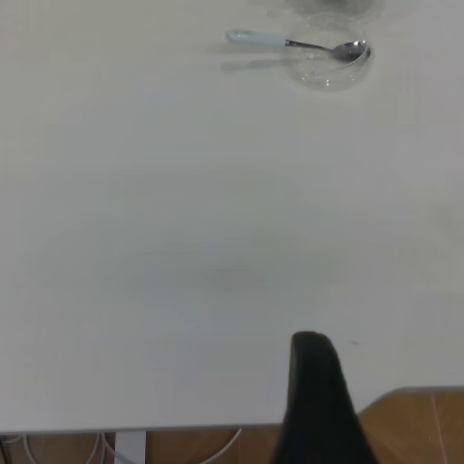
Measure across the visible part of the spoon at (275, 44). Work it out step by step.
Real span ≈ 13.4 cm
Edge pixels: (228, 40), (362, 52)
Apparent span = √((362 − 228)² + (52 − 40)²) = 135 px
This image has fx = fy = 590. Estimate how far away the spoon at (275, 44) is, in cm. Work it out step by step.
Distance from the camera = focal length × real span ÷ apparent span = 590 × 13.4 ÷ 135 = 58.6 cm
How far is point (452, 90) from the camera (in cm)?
57.0
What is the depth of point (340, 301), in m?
0.487
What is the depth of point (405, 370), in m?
0.461
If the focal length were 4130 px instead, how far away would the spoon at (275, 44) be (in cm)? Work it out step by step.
Distance from the camera = focal length × real span ÷ apparent span = 4130 × 13.4 ÷ 135 = 409.9 cm
